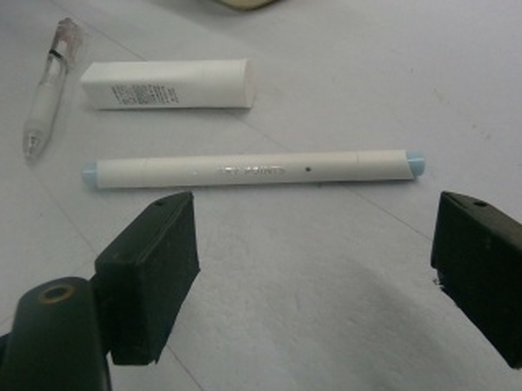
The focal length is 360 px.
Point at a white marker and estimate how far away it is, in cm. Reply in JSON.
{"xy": [364, 165], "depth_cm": 15.0}
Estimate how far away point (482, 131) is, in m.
0.17
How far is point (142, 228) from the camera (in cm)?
7.7
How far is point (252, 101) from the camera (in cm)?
19.1
